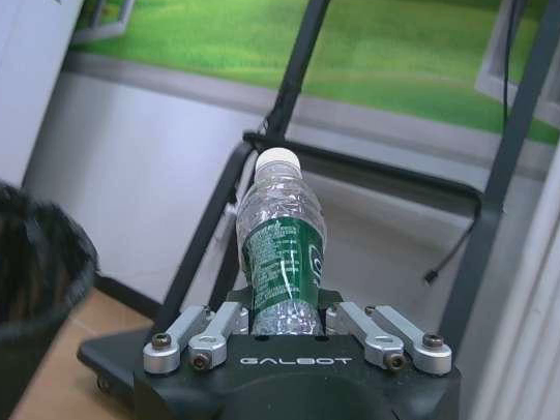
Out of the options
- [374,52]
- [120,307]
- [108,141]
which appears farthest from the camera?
[108,141]

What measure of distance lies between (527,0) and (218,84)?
0.827 m

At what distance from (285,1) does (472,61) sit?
0.559 meters

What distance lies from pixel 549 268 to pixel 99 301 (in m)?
1.169

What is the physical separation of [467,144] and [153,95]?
966mm

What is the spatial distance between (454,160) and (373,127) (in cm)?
21.6

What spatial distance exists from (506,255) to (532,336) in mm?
211

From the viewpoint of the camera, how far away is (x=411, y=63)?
3.438ft

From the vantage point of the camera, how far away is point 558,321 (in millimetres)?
752

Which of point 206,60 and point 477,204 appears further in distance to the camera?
point 206,60

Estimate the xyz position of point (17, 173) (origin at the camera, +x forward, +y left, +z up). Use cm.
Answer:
(113.6, 76.3, 10.7)

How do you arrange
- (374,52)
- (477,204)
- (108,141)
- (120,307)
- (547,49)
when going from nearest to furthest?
(477,204), (547,49), (374,52), (120,307), (108,141)

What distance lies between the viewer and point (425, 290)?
0.976 metres

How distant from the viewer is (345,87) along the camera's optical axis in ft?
3.619

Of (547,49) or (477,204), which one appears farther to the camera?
(547,49)

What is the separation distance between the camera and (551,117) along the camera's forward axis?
92.4 centimetres

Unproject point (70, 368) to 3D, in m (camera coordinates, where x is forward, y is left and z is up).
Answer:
(0.827, 0.438, -0.333)

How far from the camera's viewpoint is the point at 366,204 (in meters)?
1.049

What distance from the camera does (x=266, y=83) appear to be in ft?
3.904

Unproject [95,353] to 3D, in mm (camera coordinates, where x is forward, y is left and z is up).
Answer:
(755, 351, -273)

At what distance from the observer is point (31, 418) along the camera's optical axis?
64.6 centimetres

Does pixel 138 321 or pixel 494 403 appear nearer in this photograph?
pixel 494 403

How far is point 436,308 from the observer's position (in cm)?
96.2
